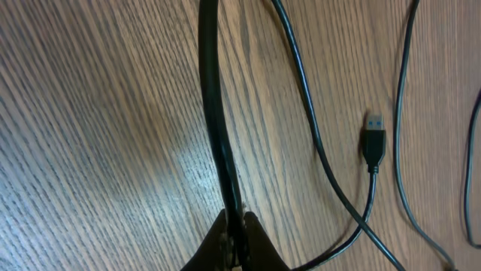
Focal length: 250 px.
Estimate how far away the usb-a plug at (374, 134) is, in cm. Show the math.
Physical span ≈ 4.7 cm
Endpoints: (374, 114), (374, 168)
Span in the image = 168 - 114 = 54 px
Depth = focal length * physical span / span in the image = 250 * 4.7 / 54 = 21.8 cm
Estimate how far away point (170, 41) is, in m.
0.136
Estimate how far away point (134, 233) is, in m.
0.145
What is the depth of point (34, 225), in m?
0.124
